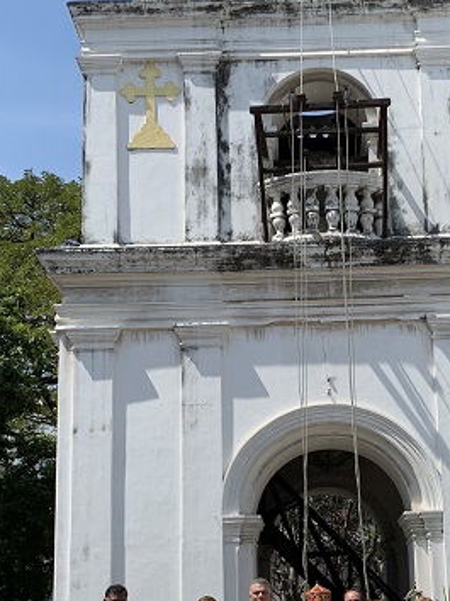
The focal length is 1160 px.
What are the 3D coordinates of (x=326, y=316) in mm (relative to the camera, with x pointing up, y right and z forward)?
(-180, 1113, 12665)

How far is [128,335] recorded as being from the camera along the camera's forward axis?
12786 mm

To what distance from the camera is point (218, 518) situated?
39.6 feet

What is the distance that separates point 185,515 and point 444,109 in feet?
18.1

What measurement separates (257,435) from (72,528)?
7.15 ft

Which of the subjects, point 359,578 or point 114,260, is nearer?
point 114,260

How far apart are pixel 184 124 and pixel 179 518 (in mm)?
4598

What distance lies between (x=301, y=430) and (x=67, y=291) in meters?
3.00

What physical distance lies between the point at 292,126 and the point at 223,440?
3.85 meters

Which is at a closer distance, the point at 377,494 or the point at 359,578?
the point at 377,494

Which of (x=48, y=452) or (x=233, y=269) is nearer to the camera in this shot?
(x=233, y=269)

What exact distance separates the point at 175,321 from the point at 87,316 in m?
0.97

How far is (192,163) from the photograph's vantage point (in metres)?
13.5

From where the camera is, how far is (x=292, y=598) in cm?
2485

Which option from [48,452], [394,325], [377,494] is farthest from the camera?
[48,452]

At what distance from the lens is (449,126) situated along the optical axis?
1346 cm

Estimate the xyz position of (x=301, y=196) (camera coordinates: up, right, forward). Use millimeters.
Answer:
(1154, 855, 13037)

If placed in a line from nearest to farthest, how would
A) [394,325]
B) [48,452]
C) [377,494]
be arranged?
[394,325] → [377,494] → [48,452]

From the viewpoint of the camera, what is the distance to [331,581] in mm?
17574

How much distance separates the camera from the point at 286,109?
13782 millimetres

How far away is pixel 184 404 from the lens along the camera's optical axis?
1247 cm

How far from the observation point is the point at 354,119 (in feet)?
45.7

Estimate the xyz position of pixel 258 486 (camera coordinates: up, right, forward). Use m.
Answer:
(-2.03, 0.37, 12.57)
